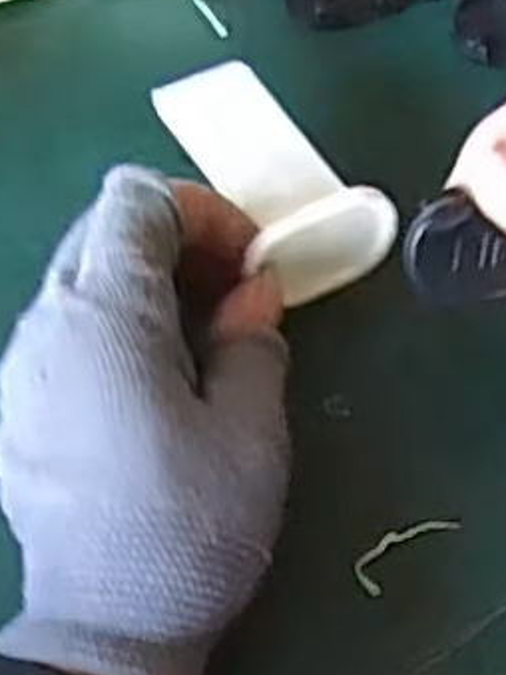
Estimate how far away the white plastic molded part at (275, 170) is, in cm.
33.6
